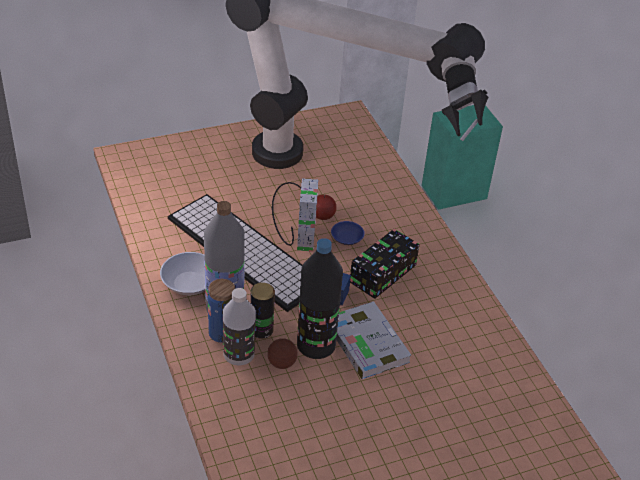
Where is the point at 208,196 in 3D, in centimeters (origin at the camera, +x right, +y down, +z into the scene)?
(-28.7, -11.2, 264.5)

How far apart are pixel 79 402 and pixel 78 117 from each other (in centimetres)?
149.6

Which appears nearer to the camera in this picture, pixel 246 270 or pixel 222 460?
pixel 222 460

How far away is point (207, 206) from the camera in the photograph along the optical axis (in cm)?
261.2

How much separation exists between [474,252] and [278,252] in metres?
1.46

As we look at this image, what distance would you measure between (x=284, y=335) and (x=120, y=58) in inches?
103.46

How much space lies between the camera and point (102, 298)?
3.53 metres

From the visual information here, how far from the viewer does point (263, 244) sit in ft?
8.27

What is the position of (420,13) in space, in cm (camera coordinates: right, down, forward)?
(49.2, -110.9, 504.0)

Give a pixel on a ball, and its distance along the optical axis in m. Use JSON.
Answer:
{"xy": [282, 353], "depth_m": 2.212}

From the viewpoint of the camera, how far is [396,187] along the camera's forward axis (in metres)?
2.74

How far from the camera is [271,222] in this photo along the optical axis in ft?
8.55

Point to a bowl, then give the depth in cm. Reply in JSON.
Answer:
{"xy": [347, 232], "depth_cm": 258.8}

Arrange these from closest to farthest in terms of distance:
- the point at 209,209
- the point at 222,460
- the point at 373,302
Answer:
the point at 222,460
the point at 373,302
the point at 209,209

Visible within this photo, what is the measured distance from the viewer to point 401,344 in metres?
2.29

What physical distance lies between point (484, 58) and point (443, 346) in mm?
2715

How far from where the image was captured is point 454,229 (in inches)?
153.08

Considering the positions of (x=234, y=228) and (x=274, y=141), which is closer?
(x=234, y=228)

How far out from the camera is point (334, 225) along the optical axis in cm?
257.8
